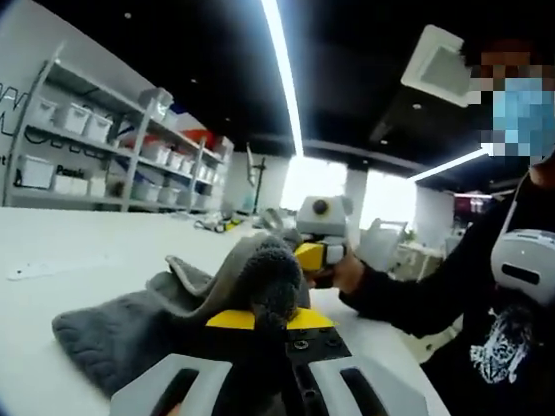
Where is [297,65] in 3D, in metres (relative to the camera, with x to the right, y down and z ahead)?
(0.291, -1.907, 2.364)

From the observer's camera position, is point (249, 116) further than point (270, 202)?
No

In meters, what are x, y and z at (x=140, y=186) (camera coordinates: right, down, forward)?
(-1.974, -0.324, 2.592)

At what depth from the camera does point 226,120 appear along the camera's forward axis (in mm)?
4319

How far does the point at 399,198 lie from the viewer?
546.8 cm

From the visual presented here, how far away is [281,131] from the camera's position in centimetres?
469.7

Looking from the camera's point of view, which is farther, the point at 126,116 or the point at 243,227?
the point at 126,116

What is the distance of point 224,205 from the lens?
228.65 inches

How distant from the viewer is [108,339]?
12.5 cm

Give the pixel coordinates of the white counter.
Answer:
[32, 303]

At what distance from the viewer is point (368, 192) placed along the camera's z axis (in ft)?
18.716

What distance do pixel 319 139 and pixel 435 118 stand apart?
285.3cm

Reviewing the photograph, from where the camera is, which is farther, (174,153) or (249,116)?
(249,116)

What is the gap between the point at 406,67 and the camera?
1.492m

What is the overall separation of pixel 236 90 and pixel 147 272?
137.06 inches

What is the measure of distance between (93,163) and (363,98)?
12.929ft

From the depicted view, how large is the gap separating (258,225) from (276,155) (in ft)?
16.065

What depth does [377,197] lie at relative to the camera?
5629 millimetres
